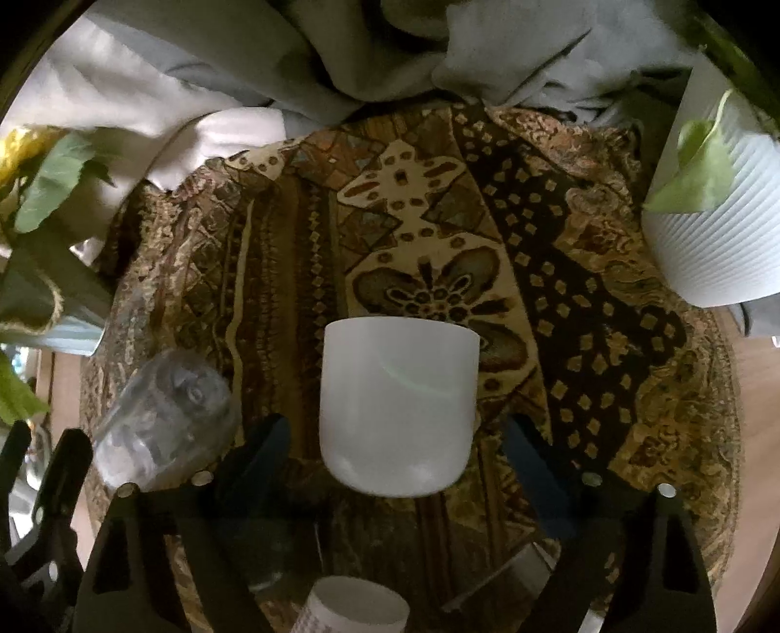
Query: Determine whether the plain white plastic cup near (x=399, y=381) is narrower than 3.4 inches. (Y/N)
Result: Y
